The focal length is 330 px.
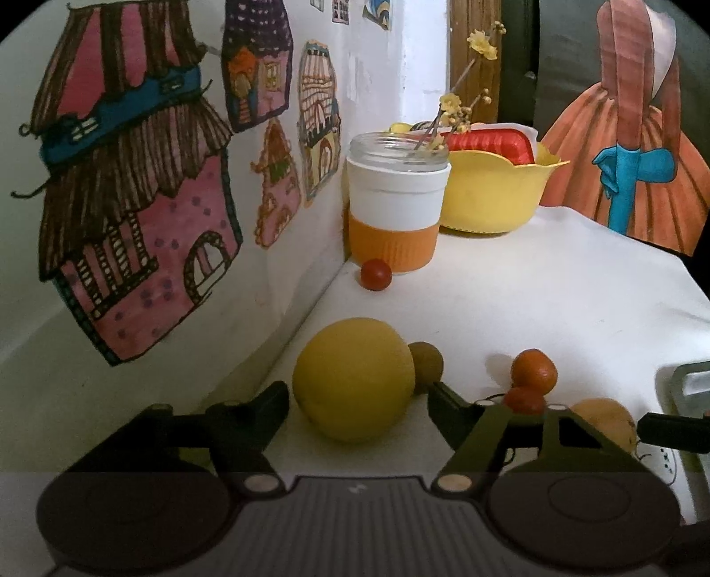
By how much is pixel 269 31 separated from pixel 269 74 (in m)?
0.022

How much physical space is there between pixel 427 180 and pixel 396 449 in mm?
184

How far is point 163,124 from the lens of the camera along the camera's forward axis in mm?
76

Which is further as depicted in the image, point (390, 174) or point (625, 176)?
point (625, 176)

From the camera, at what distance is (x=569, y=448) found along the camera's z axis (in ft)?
0.207

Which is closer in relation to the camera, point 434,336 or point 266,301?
point 266,301

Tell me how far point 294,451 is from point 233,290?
84 mm

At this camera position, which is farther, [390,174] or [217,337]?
[390,174]

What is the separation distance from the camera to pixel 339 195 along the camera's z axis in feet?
0.827

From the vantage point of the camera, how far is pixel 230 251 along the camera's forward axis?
0.409 feet

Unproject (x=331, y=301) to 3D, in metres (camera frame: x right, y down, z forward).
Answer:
(-0.020, -0.005, 0.248)

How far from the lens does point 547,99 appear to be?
504 mm

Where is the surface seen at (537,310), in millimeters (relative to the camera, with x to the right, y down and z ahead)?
(150, 2, 245)

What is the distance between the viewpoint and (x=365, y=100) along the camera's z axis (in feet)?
0.892

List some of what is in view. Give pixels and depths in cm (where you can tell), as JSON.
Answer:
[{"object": "lemon", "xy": [353, 379], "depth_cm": 12.8}, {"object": "glass jar", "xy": [394, 208]}, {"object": "brown ball", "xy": [427, 367], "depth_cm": 17.2}]

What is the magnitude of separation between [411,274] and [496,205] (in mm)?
117

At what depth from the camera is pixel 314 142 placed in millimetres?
180

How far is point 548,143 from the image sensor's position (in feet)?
1.849
